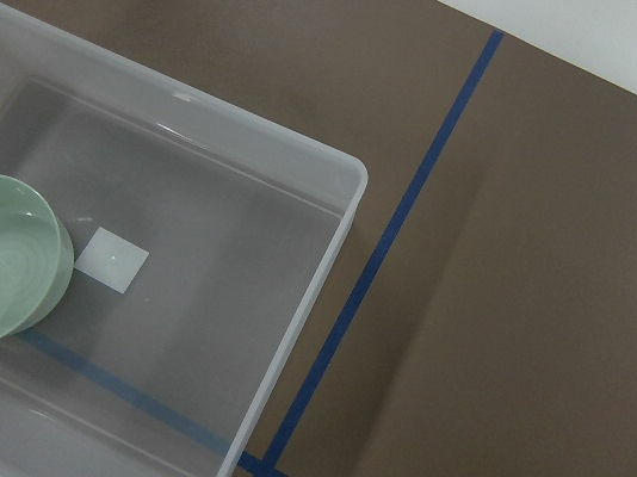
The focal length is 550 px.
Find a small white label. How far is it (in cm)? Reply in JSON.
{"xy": [110, 259], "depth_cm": 41.6}
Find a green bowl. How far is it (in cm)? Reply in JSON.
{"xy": [36, 243], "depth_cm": 41.4}
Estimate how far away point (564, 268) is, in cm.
43.0
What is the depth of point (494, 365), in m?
0.407
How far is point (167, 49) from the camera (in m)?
0.468
